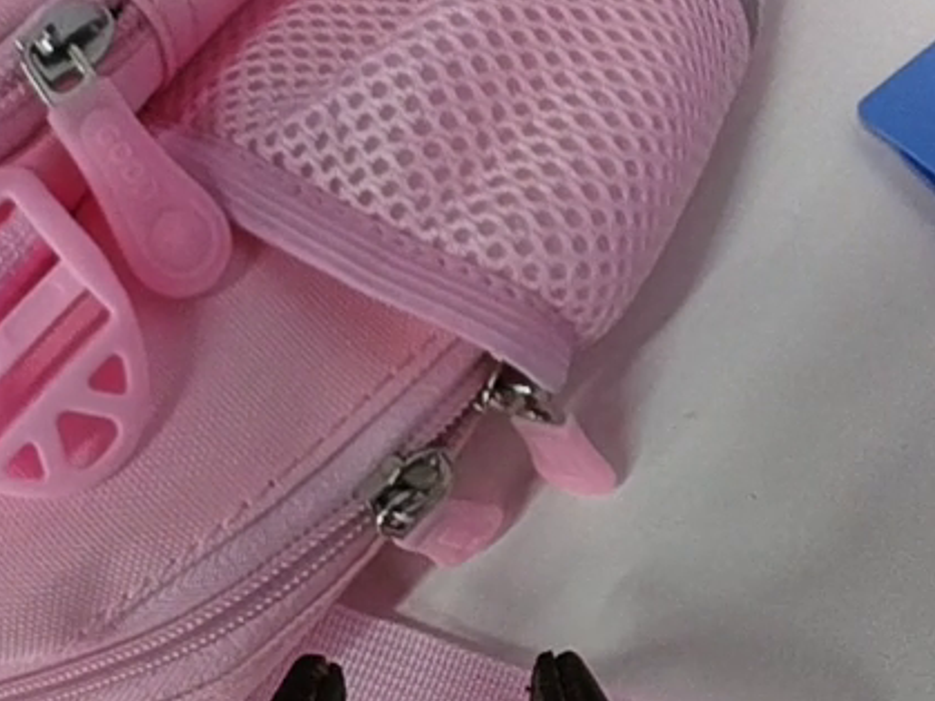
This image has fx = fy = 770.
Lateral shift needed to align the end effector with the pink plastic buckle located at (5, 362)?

Looks like 51 millimeters to the left.

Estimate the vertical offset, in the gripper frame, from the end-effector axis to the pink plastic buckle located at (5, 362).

Around 47 millimeters up, I think.

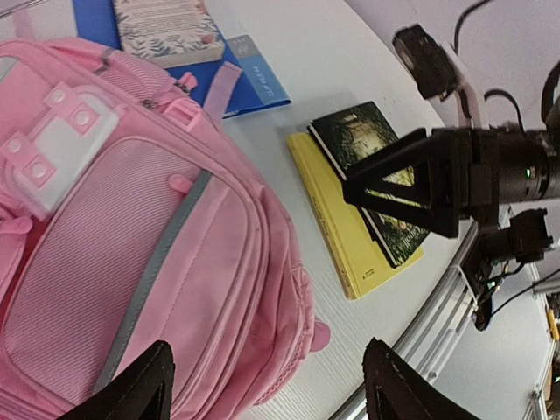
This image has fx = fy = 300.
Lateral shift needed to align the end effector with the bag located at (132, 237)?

Looks like 107 millimeters to the left.

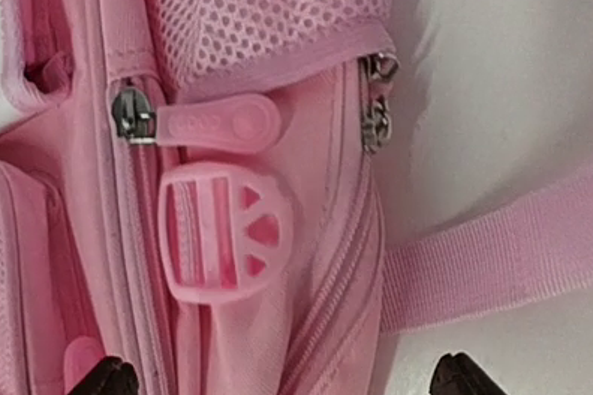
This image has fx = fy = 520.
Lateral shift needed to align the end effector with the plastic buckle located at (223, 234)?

Looks like 17 millimeters to the left.

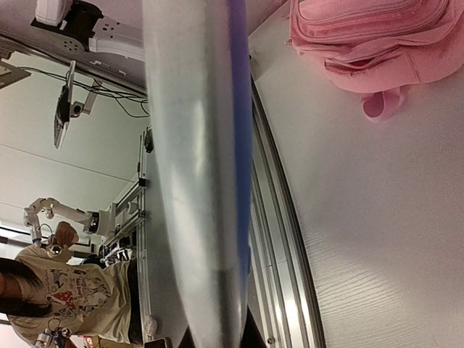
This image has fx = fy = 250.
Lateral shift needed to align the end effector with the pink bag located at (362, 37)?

Looks like 181 millimeters to the right.

